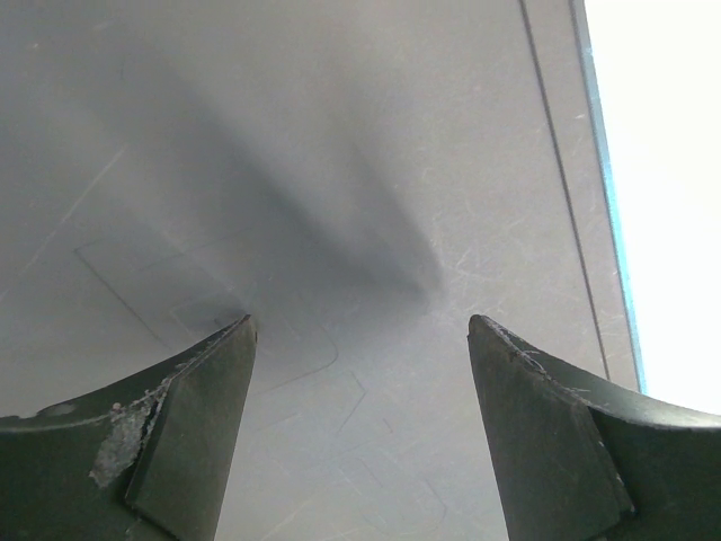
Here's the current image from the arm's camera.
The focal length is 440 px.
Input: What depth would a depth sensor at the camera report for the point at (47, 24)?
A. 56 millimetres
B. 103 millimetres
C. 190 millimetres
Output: B. 103 millimetres
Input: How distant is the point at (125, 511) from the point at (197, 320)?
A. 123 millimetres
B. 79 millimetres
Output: B. 79 millimetres
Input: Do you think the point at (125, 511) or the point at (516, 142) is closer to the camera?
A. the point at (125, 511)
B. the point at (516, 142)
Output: A. the point at (125, 511)
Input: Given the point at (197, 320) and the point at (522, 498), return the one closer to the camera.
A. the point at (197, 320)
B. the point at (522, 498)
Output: B. the point at (522, 498)
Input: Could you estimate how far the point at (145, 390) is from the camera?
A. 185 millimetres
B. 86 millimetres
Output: B. 86 millimetres
